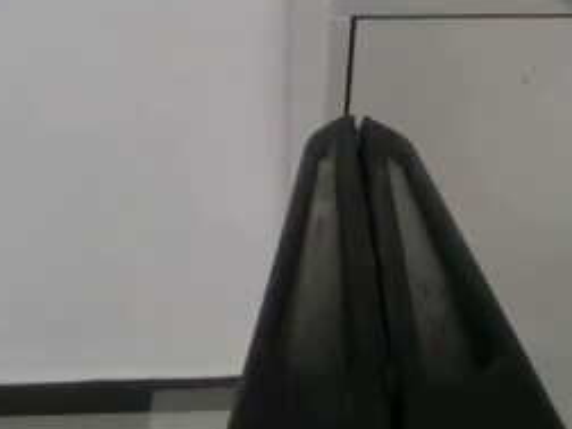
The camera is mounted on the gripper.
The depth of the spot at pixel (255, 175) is 0.684 m.
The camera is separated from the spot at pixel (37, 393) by 0.883 m.
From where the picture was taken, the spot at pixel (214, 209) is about 0.710 m away.
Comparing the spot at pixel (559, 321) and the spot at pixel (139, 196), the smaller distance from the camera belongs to the spot at pixel (559, 321).
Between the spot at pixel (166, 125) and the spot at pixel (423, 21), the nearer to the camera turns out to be the spot at pixel (423, 21).
